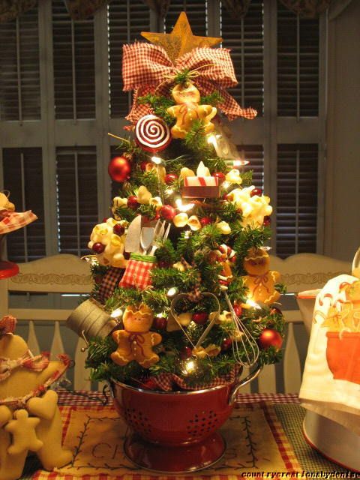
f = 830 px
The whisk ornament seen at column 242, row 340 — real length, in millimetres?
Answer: 136 millimetres
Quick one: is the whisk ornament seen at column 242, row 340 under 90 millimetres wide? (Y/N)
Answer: Y
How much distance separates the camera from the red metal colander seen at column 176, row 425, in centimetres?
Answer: 141.9 centimetres
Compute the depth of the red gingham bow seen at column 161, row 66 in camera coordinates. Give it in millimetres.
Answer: 1505 millimetres
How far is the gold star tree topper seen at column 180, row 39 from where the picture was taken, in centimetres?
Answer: 154.9 centimetres
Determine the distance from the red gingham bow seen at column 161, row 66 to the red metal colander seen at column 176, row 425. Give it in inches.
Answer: 25.0 inches
